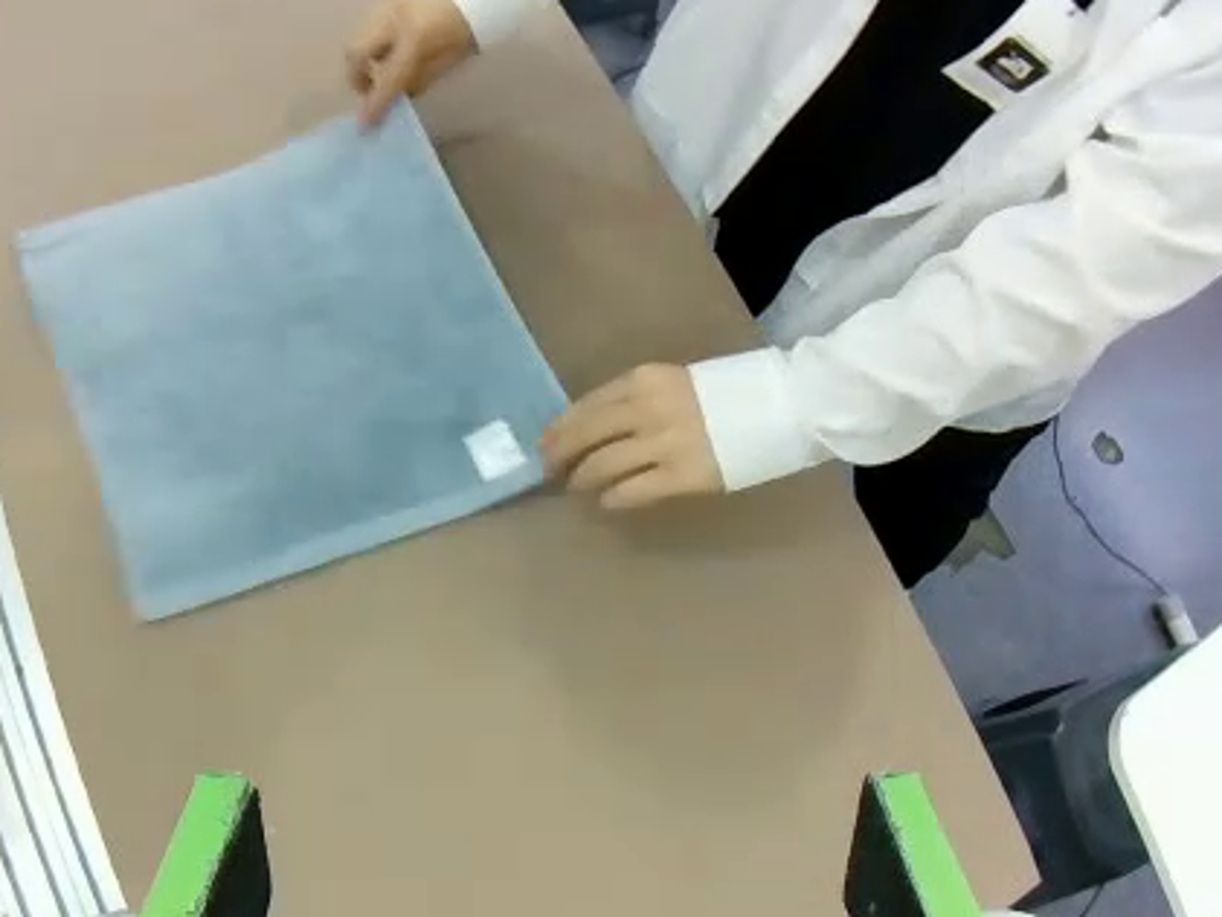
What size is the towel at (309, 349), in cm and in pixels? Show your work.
Actual span ≈ 33.4 cm
Opposite edges: (82, 429), (501, 283)
Apparent span = √((501 - 82)² + (429 - 283)²) = 444 px
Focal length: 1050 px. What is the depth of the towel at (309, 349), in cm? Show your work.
Distance from the camera = focal length × actual span / apparent span = 1050 × 33.4 / 444 = 79.0 cm
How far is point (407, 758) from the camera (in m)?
0.659
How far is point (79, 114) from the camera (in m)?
0.799
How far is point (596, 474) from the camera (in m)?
0.678
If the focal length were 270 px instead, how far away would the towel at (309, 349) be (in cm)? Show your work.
Distance from the camera = focal length × actual span / apparent span = 270 × 33.4 / 444 = 20.3 cm
